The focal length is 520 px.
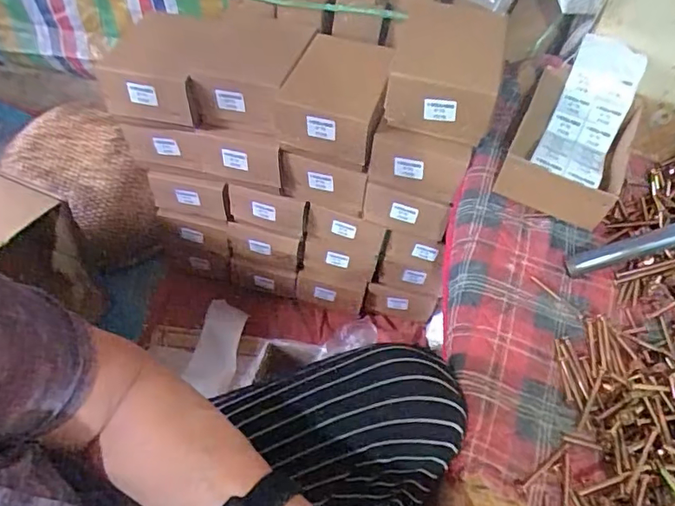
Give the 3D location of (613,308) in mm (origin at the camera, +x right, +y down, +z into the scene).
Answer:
(306, 62, 551)

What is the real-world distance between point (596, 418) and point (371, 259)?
49.5 centimetres

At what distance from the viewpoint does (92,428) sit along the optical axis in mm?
328

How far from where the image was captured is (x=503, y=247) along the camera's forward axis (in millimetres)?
589

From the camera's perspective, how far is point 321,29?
80.0 centimetres

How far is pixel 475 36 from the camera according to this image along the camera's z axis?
30.52 inches

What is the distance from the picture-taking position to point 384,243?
872 mm

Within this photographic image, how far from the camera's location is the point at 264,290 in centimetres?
103.5

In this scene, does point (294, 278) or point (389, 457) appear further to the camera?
point (294, 278)

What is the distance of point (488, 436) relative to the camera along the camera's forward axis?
451mm

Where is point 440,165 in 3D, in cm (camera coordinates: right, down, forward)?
(13.9, -11.7, 68.5)

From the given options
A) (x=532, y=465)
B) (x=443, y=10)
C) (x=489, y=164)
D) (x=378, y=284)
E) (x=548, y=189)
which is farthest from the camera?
(x=378, y=284)

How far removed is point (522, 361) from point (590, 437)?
3.52 inches

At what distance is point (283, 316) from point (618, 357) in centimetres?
68.5

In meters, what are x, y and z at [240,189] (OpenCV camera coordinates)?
(-0.151, -0.100, 0.826)

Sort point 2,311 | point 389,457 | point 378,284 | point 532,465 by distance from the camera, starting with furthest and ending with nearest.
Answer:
point 378,284, point 532,465, point 389,457, point 2,311

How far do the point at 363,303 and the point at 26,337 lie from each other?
75.4cm

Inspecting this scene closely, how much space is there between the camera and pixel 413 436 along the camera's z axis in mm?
398

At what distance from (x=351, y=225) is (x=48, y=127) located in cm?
65.1

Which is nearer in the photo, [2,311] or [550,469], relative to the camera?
[2,311]

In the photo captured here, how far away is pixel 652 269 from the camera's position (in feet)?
1.859

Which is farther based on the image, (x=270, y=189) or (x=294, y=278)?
(x=294, y=278)

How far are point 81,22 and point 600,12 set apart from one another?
933mm
